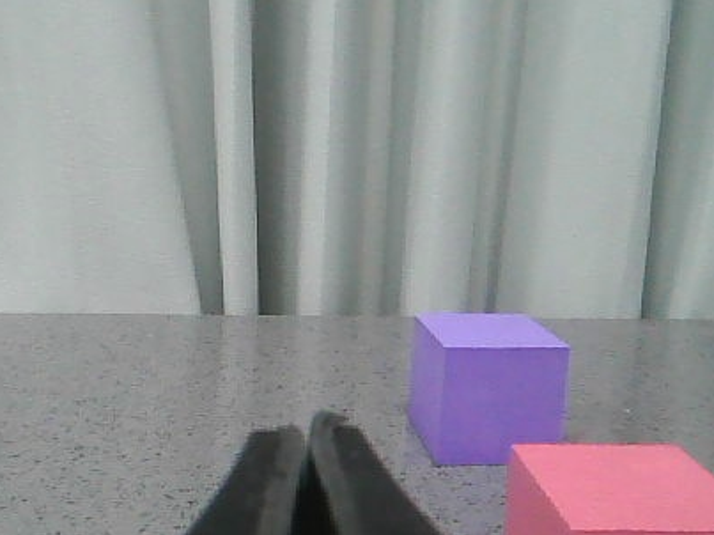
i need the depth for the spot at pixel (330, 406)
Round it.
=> 19in, roughly.
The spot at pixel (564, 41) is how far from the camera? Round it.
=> Around 27in.
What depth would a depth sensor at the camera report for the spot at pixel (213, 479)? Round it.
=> It's 15in away.
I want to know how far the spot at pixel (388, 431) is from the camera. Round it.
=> Depth: 18in.
